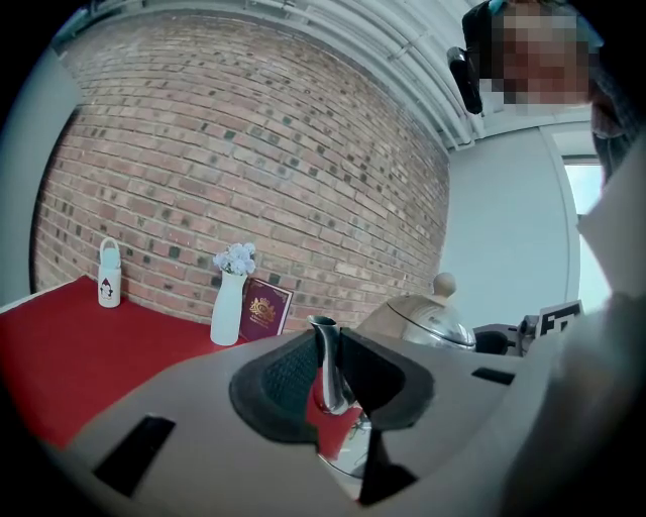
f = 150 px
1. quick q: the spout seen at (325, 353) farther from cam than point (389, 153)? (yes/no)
no
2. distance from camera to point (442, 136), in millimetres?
The camera is 1133 millimetres from point (442, 136).
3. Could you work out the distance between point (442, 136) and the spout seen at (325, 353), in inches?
approx 83.7 inches
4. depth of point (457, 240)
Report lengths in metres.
Looks like 1.064 metres.
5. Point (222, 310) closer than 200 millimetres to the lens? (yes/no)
no
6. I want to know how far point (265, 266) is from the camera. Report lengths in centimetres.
About 53.9 centimetres from the camera.
